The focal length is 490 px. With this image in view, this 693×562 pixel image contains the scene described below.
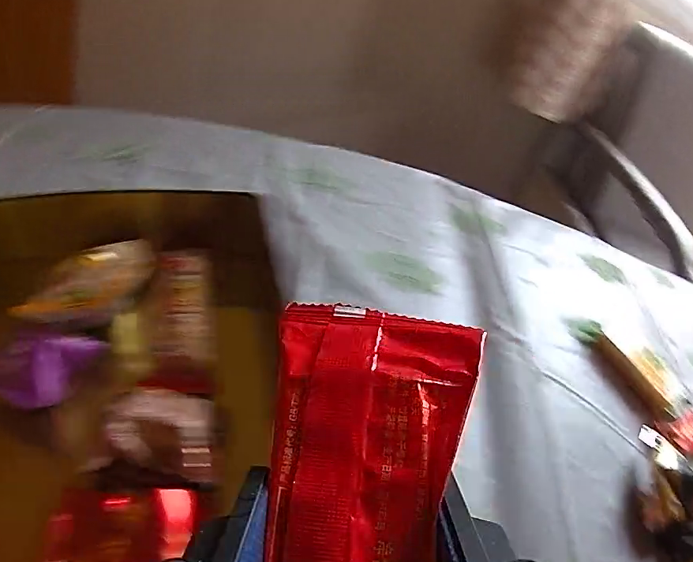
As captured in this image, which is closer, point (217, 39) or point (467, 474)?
point (467, 474)

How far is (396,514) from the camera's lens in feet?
0.305

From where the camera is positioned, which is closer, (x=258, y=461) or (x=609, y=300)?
(x=258, y=461)

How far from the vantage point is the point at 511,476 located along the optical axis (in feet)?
0.819

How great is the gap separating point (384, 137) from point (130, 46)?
0.798 meters

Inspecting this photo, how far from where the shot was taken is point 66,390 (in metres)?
0.225

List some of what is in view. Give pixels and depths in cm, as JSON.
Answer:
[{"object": "red packet", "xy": [372, 481], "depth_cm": 9.7}]

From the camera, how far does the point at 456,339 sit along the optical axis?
11.4 centimetres

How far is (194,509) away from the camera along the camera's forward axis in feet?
0.580

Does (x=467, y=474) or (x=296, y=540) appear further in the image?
(x=467, y=474)

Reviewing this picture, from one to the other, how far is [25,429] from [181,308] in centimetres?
10.8

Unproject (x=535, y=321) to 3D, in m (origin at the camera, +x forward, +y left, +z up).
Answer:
(0.366, -0.151, -0.030)

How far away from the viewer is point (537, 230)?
1.610 feet

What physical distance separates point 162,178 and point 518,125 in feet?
3.885

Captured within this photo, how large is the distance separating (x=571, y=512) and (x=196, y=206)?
0.299 m

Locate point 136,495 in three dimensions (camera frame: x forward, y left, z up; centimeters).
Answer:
(17.5, 8.9, -8.7)

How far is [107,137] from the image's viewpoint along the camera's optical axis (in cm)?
43.2

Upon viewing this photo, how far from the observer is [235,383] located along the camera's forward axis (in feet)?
0.833
